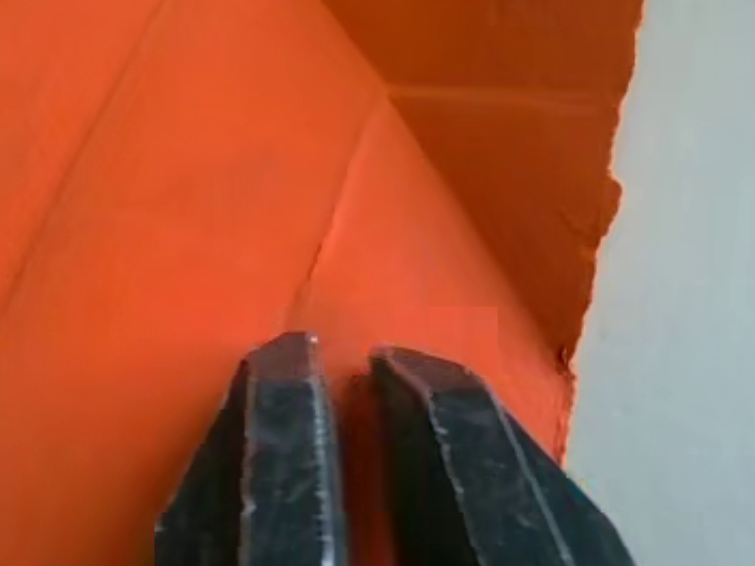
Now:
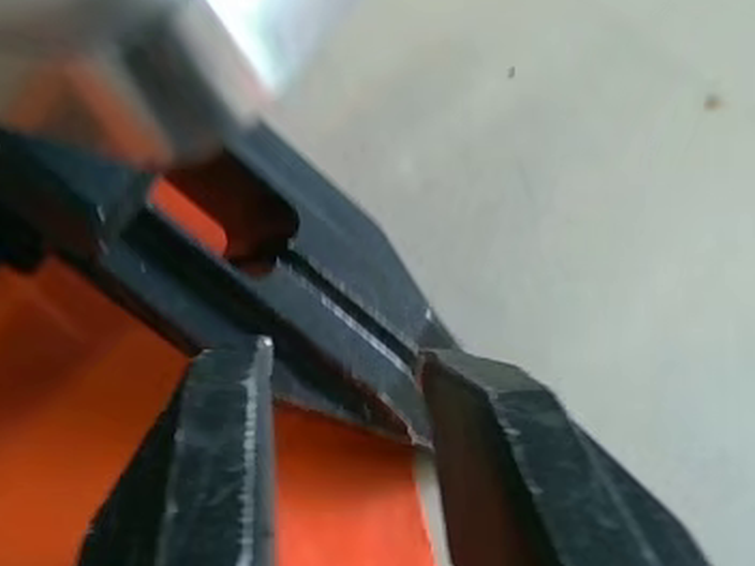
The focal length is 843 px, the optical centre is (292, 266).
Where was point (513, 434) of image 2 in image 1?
on the gripper
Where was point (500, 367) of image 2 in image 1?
on the gripper
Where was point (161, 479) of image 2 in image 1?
on the gripper
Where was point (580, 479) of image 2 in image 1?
on the gripper
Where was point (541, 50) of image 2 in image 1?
out of view
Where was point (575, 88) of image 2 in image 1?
out of view
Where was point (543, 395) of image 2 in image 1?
on the gripper
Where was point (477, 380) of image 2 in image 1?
on the gripper
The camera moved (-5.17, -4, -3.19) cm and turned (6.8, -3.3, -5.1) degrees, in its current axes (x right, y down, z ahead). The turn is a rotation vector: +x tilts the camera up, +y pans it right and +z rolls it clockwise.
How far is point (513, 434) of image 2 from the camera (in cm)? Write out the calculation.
In image 1: it moves with the camera, so can't triangulate
Estimated depth ≈ 7.4 cm
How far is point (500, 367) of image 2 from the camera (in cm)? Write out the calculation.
In image 1: it moves with the camera, so can't triangulate
Estimated depth ≈ 9.0 cm
